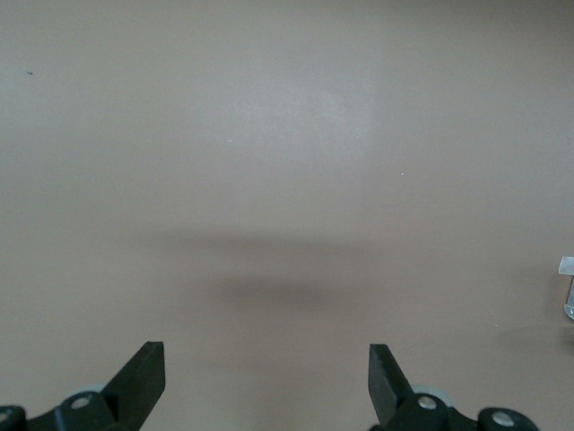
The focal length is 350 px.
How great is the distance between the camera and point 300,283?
22.57 inches

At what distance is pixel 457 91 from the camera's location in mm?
531

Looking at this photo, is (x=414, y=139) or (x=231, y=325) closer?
(x=414, y=139)

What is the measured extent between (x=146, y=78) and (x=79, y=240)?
0.912 ft

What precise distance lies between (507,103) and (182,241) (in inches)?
21.82

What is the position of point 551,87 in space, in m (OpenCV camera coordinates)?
(0.403, -0.203, 0.532)

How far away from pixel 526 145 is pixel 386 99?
0.778 ft

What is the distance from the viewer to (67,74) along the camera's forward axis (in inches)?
20.45

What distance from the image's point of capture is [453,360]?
0.598 m

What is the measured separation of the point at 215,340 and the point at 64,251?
287mm

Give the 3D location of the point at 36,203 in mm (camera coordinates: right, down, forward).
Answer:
(-403, -25, 548)

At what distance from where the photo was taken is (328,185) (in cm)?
55.0

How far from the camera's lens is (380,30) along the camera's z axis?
51.6 cm

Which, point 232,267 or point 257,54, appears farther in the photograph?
point 232,267

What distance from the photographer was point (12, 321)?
576 millimetres

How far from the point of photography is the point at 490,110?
536 mm
